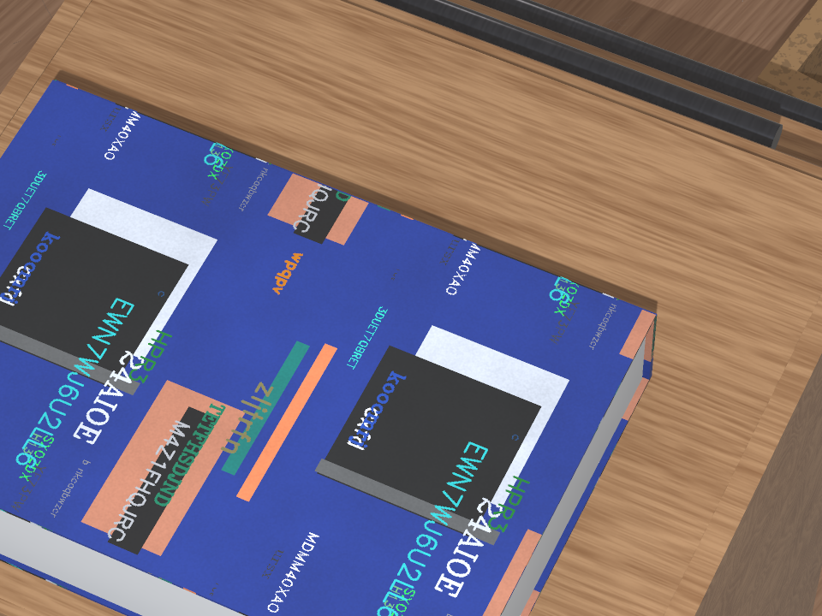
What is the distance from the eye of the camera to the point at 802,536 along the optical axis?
1.026 metres

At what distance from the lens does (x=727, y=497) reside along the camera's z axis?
0.869 meters

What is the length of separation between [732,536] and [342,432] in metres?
0.115

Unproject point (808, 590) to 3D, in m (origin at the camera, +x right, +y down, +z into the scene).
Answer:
(0.144, 0.102, 1.110)

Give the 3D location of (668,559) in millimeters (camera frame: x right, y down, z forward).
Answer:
(72, 71, 860)

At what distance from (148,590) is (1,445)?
0.057 metres

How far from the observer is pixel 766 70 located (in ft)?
4.321

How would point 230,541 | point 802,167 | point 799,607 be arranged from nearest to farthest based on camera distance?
point 230,541 → point 802,167 → point 799,607

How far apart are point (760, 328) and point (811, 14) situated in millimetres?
458

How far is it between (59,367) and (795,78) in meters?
0.540

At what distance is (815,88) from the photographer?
1.311m

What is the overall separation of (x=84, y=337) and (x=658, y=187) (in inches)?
7.27

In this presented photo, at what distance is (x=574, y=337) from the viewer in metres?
0.858

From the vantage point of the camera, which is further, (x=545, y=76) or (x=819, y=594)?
(x=819, y=594)

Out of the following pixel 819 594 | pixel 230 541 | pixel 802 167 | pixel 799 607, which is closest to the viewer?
pixel 230 541

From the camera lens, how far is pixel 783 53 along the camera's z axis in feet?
4.336

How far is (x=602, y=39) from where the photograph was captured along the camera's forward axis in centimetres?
112.7

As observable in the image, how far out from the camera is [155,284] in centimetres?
87.1

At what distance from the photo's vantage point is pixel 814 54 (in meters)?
1.328

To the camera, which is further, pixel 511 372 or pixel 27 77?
pixel 27 77

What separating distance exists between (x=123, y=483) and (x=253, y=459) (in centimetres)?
3.6

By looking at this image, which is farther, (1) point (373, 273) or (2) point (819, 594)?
(2) point (819, 594)

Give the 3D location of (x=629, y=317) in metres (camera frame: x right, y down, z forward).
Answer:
(0.061, 0.003, 0.861)
